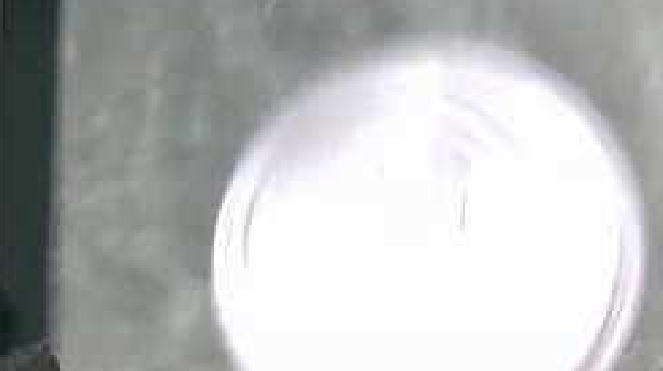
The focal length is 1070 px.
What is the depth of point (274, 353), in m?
0.215
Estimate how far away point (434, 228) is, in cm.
21.4
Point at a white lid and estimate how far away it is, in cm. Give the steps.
Pixel: (428, 258)
Endpoints: (215, 261), (642, 261)
Span in pixels = 642 − 215 = 427 px
True span ≈ 8.8 cm
Distance from the camera = focal length × true span ÷ span in pixels = 1070 × 8.8 ÷ 427 = 22.1 cm
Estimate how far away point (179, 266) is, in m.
0.364
